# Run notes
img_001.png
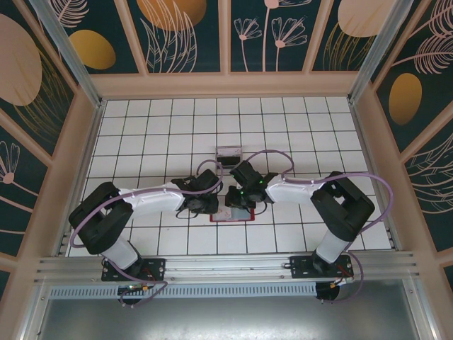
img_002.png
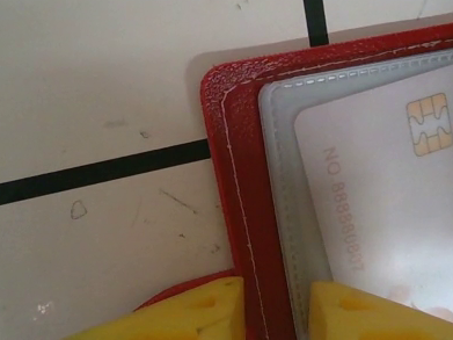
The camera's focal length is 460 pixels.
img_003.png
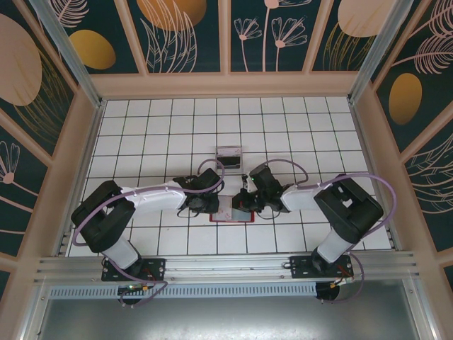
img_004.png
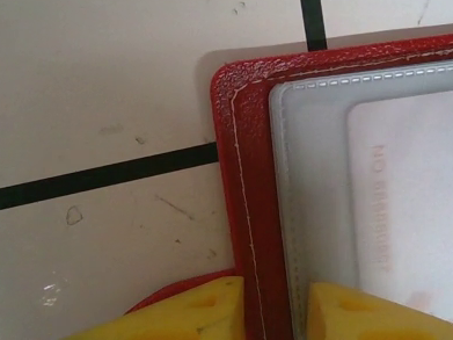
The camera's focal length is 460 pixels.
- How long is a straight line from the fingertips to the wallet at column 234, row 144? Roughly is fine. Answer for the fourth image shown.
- 3 centimetres
